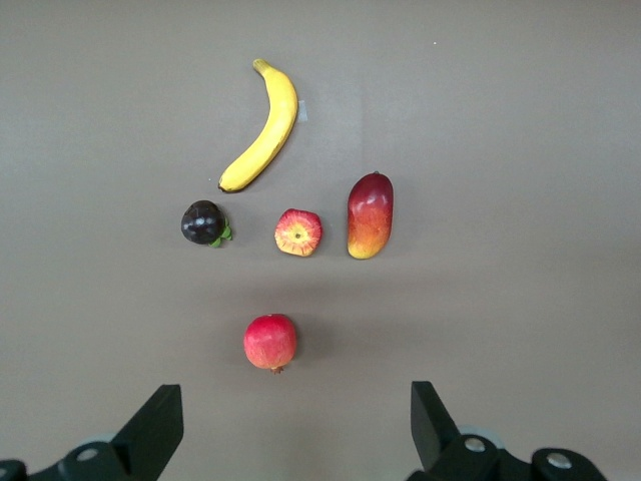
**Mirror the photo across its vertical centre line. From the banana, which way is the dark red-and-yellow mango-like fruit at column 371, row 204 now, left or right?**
Left.

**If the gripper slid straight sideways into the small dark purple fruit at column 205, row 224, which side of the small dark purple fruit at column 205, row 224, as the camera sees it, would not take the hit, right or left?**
Left.

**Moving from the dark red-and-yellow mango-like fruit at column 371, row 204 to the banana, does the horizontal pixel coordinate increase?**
No.

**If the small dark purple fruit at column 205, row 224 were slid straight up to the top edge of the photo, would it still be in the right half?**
No.

